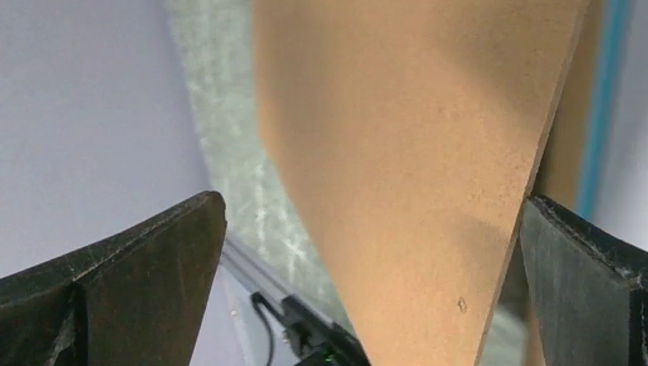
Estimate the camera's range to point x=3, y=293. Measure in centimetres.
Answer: 8.7
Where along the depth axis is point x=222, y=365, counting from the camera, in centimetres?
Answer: 78.5
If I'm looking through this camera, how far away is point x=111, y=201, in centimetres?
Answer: 63.5
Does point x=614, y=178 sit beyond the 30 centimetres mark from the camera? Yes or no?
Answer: no
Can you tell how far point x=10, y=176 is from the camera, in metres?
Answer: 0.575
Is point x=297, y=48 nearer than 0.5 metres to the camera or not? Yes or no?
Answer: yes
